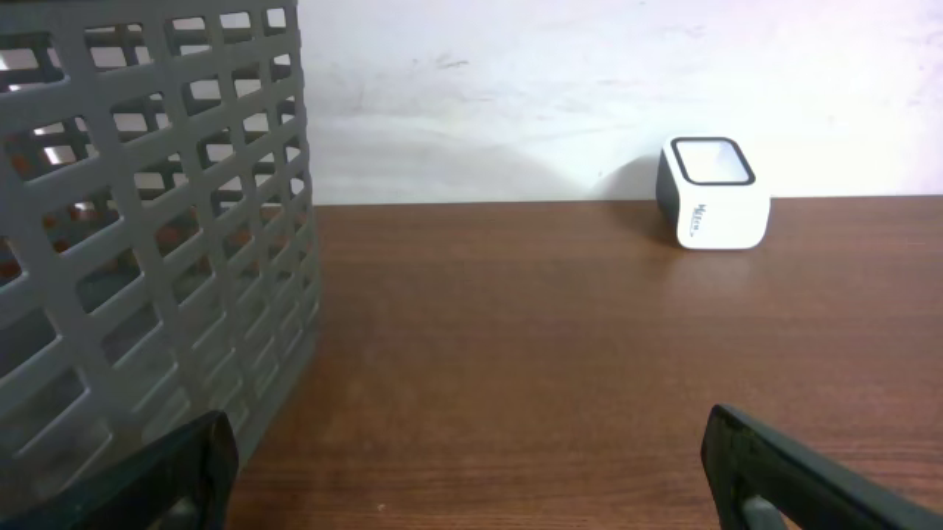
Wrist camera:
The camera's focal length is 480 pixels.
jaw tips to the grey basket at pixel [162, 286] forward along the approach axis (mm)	93
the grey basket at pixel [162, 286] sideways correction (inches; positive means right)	-4.8
